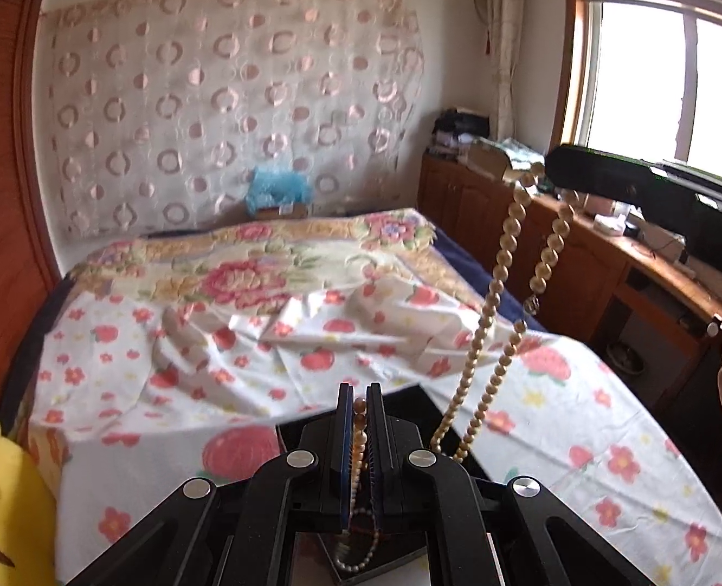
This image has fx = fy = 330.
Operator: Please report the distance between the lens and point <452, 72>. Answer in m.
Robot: About 1.84 m
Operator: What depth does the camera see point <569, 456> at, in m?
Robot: About 0.27 m
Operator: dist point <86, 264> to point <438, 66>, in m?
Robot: About 2.22 m
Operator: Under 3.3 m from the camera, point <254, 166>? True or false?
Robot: True
